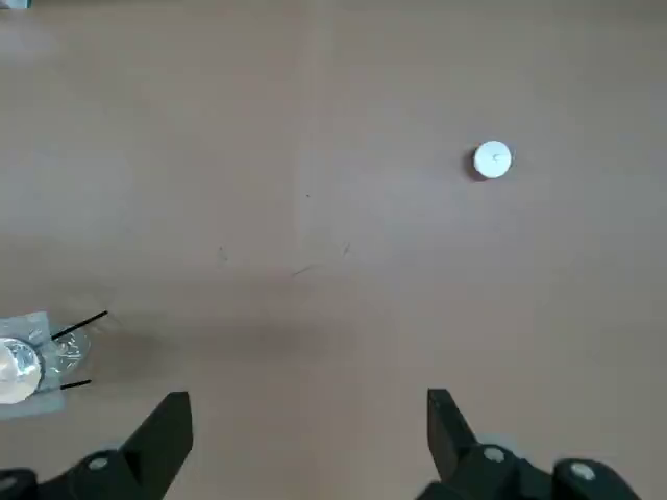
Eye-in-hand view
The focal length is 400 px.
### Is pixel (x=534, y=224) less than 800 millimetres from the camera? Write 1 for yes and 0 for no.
1

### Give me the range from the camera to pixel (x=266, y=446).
approximately 635 millimetres

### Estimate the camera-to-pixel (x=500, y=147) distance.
approximately 574 millimetres

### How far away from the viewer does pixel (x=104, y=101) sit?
approximately 613 millimetres

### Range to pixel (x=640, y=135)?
approximately 594 millimetres

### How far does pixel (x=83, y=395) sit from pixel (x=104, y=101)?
approximately 463 millimetres

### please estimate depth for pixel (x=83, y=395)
approximately 638 millimetres

